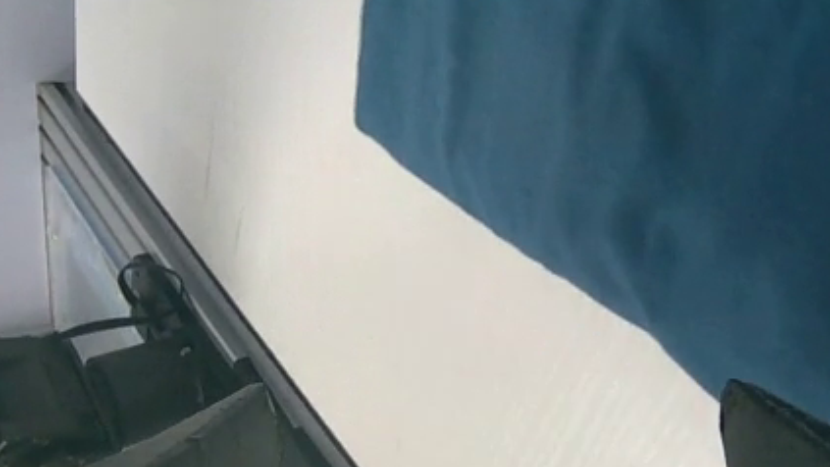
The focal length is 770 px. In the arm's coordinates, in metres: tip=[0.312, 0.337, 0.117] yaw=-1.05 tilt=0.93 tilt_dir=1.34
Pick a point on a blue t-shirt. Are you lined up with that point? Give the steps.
Blue t-shirt: pixel (762, 85)
Where the gripper would land, going straight down: (718, 311)
Gap right in the image ≈ 0.006 m
Gap up in the image ≈ 0.057 m
Image right, in the arm's axes = (cos(yaw), sin(yaw)) = (cos(-1.05), sin(-1.05)) = (0.498, -0.867)
Image up, in the arm's axes = (-sin(yaw), cos(yaw)) = (0.867, 0.498)
Move = gap right × image right + gap up × image up = 0.006 × (0.498, -0.867) + 0.057 × (0.867, 0.498) = (0.052, 0.023) m
New position = tip + move = (0.312, 0.337) + (0.052, 0.023) = (0.364, 0.360) m
Length of the move = √(0.052² + 0.023²) = 0.057 m
Lined up (within 0.02 m)? 0.057 ≥ 0.02, so no
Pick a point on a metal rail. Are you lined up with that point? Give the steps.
Metal rail: pixel (318, 436)
Where the gripper would land, going straight down: (718, 311)
Gap right in the image ≈ -0.264 m
Gap up in the image ≈ -0.138 m
Image right, in the arm's axes = (cos(yaw), sin(yaw)) = (cos(-1.05), sin(-1.05)) = (0.498, -0.867)
Image up, in the arm's axes = (-sin(yaw), cos(yaw)) = (0.867, 0.498)
Move = gap right × image right + gap up × image up = -0.264 × (0.498, -0.867) + (-0.138) × (0.867, 0.498) = (-0.251, 0.160) m
New position = tip + move = (0.312, 0.337) + (-0.251, 0.160) = (0.061, 0.497) m
Length of the move = √((-0.251)² + 0.160²) = 0.298 m
Lined up (within 0.02 m)? 0.298 ≥ 0.02, so no
